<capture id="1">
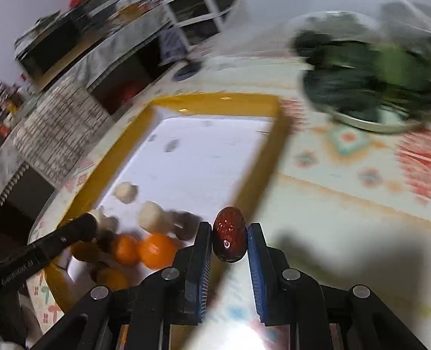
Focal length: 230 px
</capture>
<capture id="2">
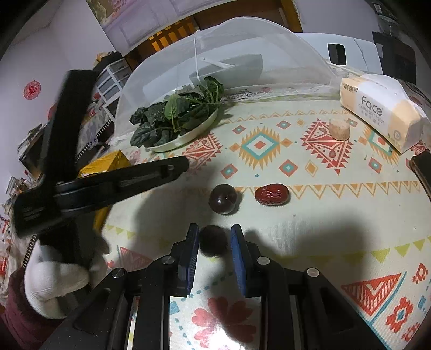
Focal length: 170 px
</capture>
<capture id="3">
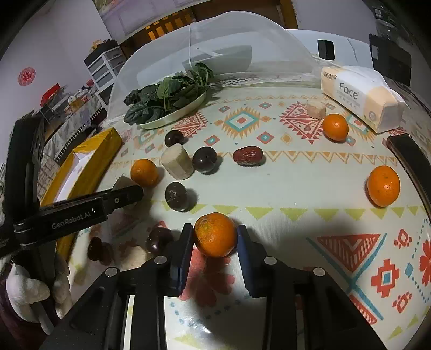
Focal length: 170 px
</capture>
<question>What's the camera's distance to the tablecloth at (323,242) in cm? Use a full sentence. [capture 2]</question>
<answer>The estimated depth of the tablecloth at (323,242) from the camera is 10.8 centimetres.</answer>
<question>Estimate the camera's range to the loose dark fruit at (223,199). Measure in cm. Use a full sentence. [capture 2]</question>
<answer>Relative to the camera, the loose dark fruit at (223,199) sits at a depth of 15.1 centimetres.</answer>
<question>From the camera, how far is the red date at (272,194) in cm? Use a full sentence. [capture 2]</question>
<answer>Along the camera's viewing axis, the red date at (272,194) is 14.0 centimetres out.</answer>
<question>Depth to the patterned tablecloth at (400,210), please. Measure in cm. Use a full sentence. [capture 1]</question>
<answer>Seen from the camera, the patterned tablecloth at (400,210) lies at a depth of 15.4 centimetres.</answer>
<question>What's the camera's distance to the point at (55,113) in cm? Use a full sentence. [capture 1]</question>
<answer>The depth of the point at (55,113) is 78.5 centimetres.</answer>
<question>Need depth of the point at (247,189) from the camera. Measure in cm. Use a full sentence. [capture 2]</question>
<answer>The point at (247,189) is at a depth of 17.3 centimetres.</answer>
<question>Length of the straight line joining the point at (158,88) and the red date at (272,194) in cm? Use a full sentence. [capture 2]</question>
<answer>Between the point at (158,88) and the red date at (272,194), the distance is 50.8 centimetres.</answer>
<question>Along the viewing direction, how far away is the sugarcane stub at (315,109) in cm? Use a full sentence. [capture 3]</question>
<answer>The camera sees the sugarcane stub at (315,109) at a depth of 17.8 centimetres.</answer>
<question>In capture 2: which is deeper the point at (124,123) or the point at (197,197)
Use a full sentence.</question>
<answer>Given the point at (124,123) and the point at (197,197), the farther one from the lens is the point at (124,123).</answer>
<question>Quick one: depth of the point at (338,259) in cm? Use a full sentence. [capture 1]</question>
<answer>From the lens, the point at (338,259) is about 15.9 centimetres away.</answer>
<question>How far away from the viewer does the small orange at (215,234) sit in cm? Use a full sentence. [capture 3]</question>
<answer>In camera coordinates, the small orange at (215,234) has a depth of 10.5 centimetres.</answer>
